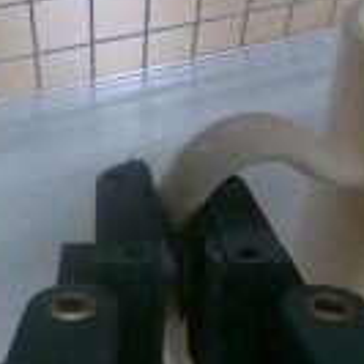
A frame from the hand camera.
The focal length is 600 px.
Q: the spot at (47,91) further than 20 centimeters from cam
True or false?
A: true
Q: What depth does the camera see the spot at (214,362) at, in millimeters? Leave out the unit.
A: 84
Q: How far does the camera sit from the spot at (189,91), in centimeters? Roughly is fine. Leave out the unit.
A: 27
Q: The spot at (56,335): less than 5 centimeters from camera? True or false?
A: false
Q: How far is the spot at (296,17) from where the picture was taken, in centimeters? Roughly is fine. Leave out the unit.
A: 34
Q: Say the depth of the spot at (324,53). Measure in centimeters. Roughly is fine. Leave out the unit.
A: 30
